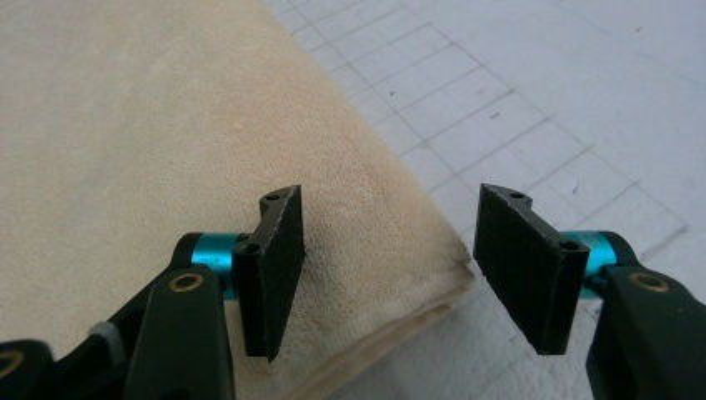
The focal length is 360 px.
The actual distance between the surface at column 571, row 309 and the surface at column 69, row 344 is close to 0.125 m.
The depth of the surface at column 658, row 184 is 0.126 m.
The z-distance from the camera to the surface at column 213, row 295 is 0.063 m.
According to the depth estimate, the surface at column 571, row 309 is 0.067 m from the camera.
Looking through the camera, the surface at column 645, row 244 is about 0.115 m away.
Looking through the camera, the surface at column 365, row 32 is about 0.182 m away.
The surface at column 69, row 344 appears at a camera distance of 0.099 m.
